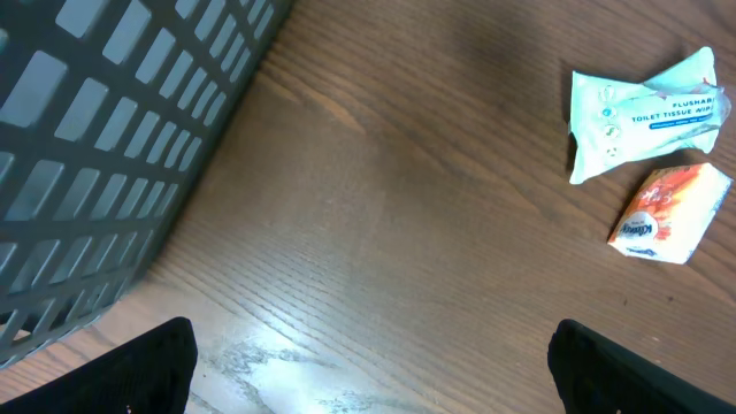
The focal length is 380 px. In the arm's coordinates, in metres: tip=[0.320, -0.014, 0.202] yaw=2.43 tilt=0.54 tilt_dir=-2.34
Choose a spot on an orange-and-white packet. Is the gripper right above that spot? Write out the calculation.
Orange-and-white packet: at (679, 200)
Spot straight below the gripper: (360, 271)
Offset right in the picture ≈ 0.228 m
Offset up in the picture ≈ 0.056 m
Picture right, in the arm's axes = (cos(yaw), sin(yaw)) = (cos(2.43), sin(2.43)) = (-0.757, 0.653)
Picture up, in the arm's axes = (-sin(yaw), cos(yaw)) = (-0.653, -0.757)
Move = offset right × picture right + offset up × picture up = 0.228 × (-0.757, 0.653) + 0.056 × (-0.653, -0.757) = (-0.209, 0.106) m
Goal = tip + move = (0.320, -0.014) + (-0.209, 0.106) = (0.111, 0.092) m
Length of the move = √((-0.209)² + 0.106²) = 0.234 m
Lined up (within 0.02 m)? 0.234 ≥ 0.02, so no
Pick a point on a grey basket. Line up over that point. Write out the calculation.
Grey basket: at (127, 70)
Spot straight below the gripper: (360, 271)
Offset right in the picture ≈ -0.105 m
Offset up in the picture ≈ 0.099 m
Picture right, in the arm's axes = (cos(yaw), sin(yaw)) = (cos(2.43), sin(2.43)) = (-0.757, 0.653)
Picture up, in the arm's axes = (-sin(yaw), cos(yaw)) = (-0.653, -0.757)
Move = offset right × picture right + offset up × picture up = -0.105 × (-0.757, 0.653) + 0.099 × (-0.653, -0.757) = (0.015, -0.144) m
Goal = tip + move = (0.320, -0.014) + (0.015, -0.144) = (0.335, -0.158) m
Length of the move = √(0.015² + (-0.144)²) = 0.145 m
Lined up before the move (within 0.02 m)? 0.145 ≥ 0.02, so no
